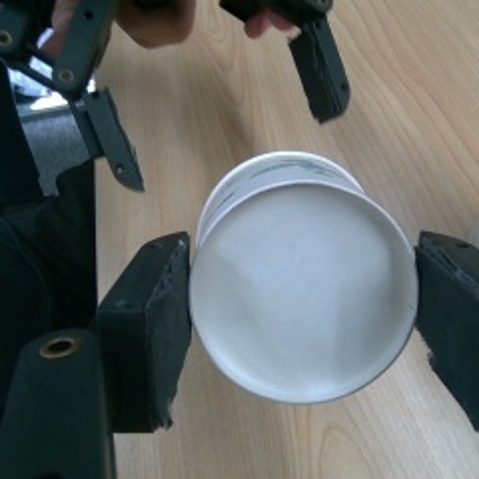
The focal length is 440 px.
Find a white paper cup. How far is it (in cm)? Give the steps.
Pixel: (304, 280)
Endpoints: (192, 277), (416, 277)
Apparent size = 416 − 192 = 224 px
Physical size ≈ 4.8 cm
Distance from the camera = focal length × physical size / apparent size = 440 × 4.8 / 224 = 9.4 cm
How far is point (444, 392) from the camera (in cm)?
19.3
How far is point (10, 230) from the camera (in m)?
0.344
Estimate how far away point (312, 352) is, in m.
0.095
